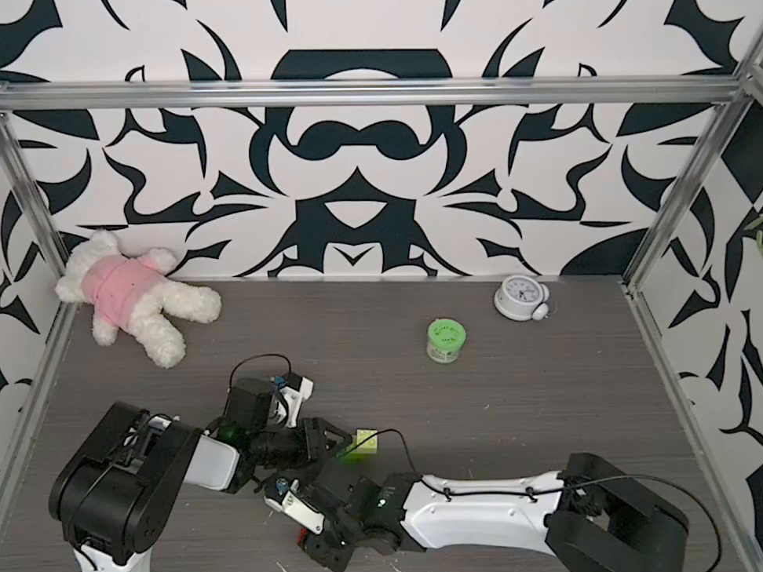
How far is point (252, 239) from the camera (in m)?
1.201
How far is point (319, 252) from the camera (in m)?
1.232
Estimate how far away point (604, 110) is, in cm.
99.9
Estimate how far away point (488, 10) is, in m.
0.872
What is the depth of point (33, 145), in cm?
103.5
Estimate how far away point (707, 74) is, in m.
0.934
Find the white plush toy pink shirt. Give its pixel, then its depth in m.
(124, 291), 1.080 m
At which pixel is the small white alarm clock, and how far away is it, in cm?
(523, 297), 115.6 cm
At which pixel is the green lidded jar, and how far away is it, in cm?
(446, 336), 108.0 cm
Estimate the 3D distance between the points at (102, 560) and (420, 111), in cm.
81.2
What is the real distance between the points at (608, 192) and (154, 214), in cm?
87.1
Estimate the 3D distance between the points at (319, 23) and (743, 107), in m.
0.689
